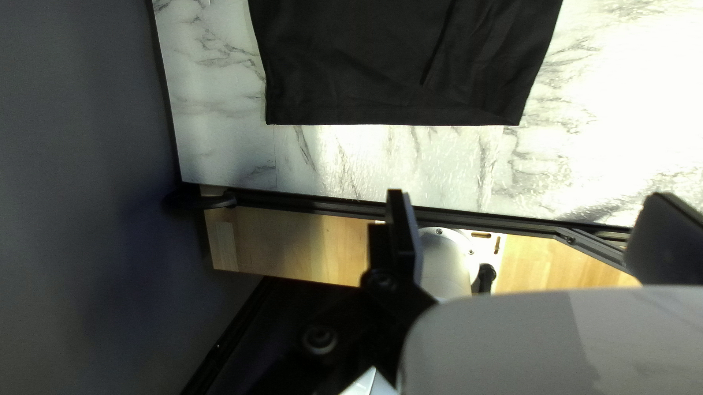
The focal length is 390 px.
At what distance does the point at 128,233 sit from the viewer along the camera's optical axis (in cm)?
54.3

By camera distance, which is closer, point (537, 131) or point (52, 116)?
point (52, 116)

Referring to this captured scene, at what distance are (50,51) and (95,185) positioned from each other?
15.4cm

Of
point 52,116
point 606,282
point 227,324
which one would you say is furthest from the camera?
point 227,324

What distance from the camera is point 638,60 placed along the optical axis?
43.9cm

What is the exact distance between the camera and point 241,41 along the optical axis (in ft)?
1.70

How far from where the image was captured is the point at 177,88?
1.847ft

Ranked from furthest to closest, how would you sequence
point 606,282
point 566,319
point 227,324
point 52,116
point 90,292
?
point 227,324 > point 606,282 > point 90,292 > point 52,116 > point 566,319

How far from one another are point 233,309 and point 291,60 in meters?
0.58

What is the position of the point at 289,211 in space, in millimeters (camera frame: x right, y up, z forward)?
(-100, -7, 622)

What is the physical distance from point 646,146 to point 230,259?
626mm

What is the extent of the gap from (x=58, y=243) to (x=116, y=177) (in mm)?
109

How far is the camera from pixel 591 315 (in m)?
0.07

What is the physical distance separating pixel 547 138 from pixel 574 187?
77mm

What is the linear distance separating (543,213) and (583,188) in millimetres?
57

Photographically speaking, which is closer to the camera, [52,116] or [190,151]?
[52,116]

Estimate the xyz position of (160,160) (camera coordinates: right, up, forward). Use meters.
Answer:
(-0.288, 0.069, 0.590)

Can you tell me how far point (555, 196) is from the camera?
0.52 m

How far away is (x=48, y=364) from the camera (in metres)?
0.45

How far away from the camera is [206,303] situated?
76.2cm

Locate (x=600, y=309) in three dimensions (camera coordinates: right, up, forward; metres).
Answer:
(0.046, -0.019, 0.073)

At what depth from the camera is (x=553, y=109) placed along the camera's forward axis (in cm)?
47.9

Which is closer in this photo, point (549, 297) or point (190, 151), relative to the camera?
point (549, 297)
